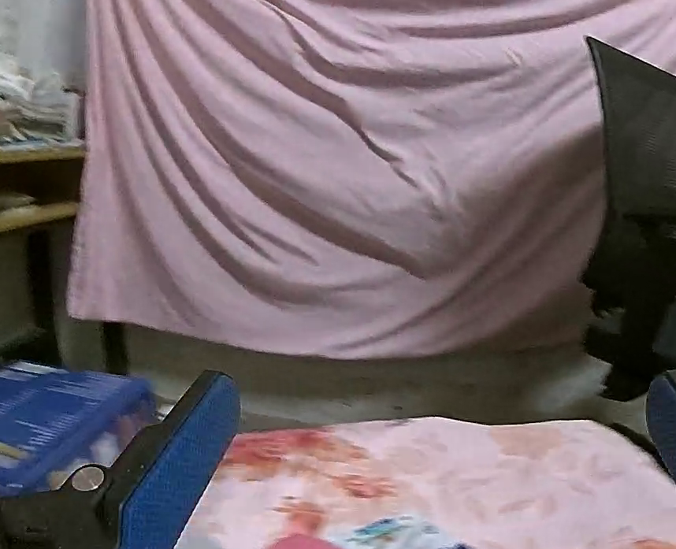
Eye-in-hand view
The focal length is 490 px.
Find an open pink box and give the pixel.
I can't see the open pink box here.

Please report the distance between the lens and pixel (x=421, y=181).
1.037 metres, roughly.

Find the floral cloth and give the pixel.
(x=514, y=461)

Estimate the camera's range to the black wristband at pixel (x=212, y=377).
There isn't a black wristband in this view.

